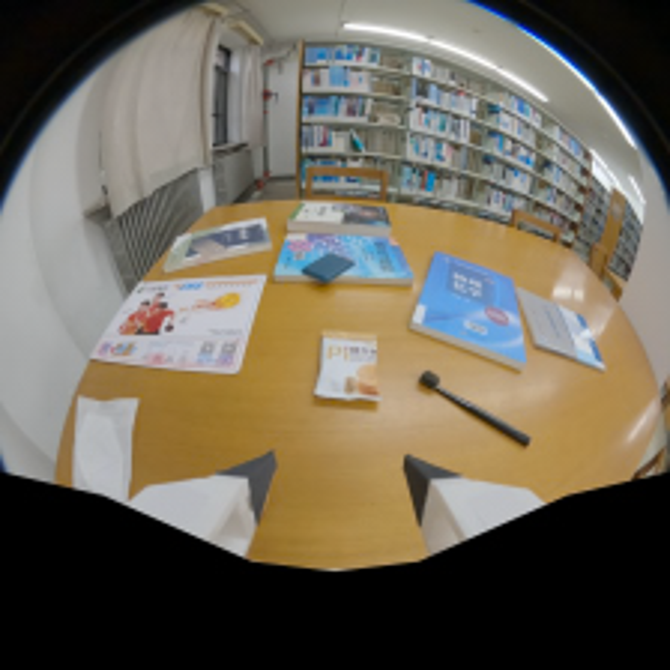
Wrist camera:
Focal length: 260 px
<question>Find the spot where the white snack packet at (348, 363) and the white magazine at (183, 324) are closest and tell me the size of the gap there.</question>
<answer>10.4 centimeters</answer>
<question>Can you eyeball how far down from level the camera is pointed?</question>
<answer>46 deg</answer>
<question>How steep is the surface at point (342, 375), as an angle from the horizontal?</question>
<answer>2 deg</answer>
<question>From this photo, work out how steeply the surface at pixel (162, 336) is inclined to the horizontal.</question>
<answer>0 deg</answer>
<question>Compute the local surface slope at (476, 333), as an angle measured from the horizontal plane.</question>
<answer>0 deg</answer>
